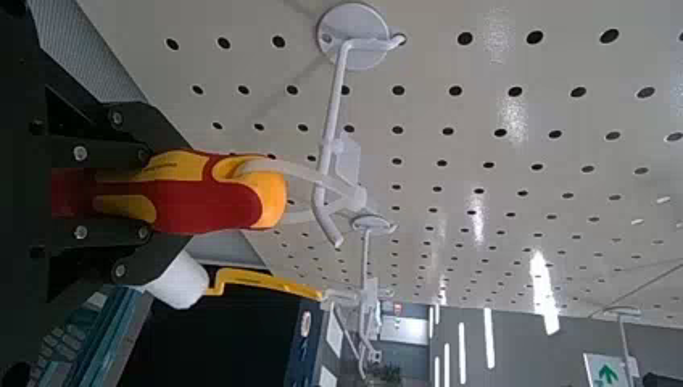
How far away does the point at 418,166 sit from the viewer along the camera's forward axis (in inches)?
9.15

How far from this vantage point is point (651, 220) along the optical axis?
245 millimetres

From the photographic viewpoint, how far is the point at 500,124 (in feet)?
0.629

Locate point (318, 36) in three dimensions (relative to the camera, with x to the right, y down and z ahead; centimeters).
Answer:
(-1.2, -7.4, 16.1)

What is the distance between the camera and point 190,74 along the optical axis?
0.634 ft

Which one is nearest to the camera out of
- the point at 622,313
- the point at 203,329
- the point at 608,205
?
the point at 608,205

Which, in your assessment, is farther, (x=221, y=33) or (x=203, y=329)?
(x=203, y=329)

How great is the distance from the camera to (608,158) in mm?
202

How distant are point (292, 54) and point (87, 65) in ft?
0.534

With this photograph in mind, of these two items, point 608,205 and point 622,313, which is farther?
point 622,313

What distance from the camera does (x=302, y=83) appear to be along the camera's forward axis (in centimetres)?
18.7

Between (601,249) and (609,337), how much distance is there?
2.421 metres

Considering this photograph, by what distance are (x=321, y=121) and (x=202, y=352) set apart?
1.583 m

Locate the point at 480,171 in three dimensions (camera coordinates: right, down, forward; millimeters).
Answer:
(89, -17, 227)

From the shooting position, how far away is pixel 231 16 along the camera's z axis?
0.161 meters

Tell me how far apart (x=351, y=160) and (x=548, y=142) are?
130mm

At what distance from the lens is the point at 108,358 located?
0.196 m

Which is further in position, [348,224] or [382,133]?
[348,224]

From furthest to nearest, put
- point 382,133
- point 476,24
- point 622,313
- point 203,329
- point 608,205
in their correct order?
point 203,329, point 622,313, point 608,205, point 382,133, point 476,24

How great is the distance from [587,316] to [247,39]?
50.0 cm

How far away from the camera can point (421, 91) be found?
7.12 inches

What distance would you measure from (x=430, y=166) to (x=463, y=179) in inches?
1.01

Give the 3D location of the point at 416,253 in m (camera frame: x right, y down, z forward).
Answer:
(0.071, 0.055, 0.343)
